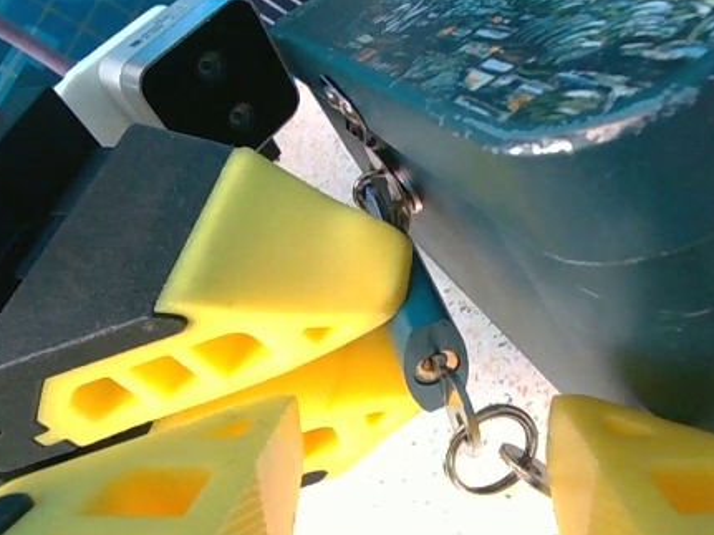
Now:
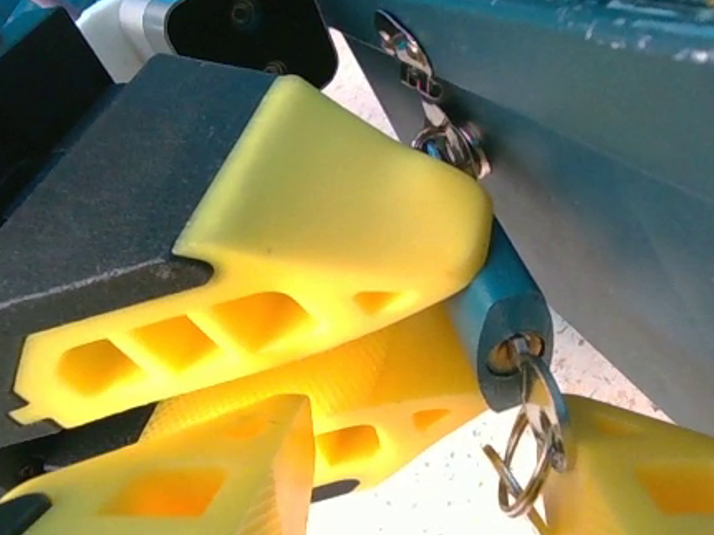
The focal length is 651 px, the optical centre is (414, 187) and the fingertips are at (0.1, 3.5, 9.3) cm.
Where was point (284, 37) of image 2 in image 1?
[248, 82]
